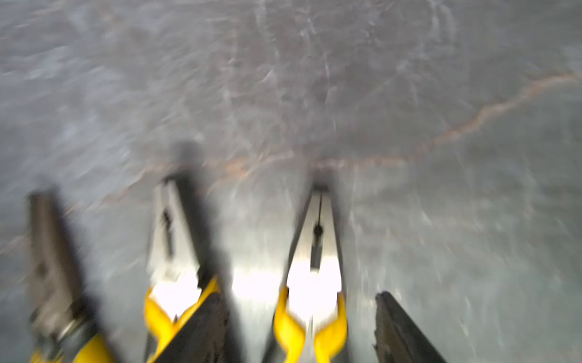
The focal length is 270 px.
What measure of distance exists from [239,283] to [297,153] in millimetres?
71

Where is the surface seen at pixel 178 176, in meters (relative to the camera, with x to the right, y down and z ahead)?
(-0.054, -0.003, 0.128)

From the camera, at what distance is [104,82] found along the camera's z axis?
11.8 centimetres

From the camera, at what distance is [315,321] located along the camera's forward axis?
4.90 inches

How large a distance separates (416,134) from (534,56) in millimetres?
50

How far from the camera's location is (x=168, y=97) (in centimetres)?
11.7

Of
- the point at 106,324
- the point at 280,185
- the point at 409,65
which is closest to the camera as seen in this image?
the point at 409,65

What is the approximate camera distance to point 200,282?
13.0 centimetres

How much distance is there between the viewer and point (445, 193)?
11.7 centimetres

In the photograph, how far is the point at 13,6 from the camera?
4.42 inches

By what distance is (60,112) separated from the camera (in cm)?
12.5

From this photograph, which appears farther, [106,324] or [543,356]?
[106,324]

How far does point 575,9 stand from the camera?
91mm

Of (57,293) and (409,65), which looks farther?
(57,293)

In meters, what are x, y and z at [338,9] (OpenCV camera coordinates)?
(0.019, -0.063, 0.100)

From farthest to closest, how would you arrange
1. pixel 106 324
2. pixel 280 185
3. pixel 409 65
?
pixel 106 324 > pixel 280 185 > pixel 409 65

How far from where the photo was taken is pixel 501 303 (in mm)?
131

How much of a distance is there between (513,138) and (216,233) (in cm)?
13.8

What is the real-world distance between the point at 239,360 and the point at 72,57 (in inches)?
6.50

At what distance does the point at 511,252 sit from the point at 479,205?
0.03m

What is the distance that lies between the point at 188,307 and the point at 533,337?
168 millimetres

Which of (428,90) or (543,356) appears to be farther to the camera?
(543,356)

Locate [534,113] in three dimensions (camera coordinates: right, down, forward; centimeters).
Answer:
(9.9, -2.6, 10.4)
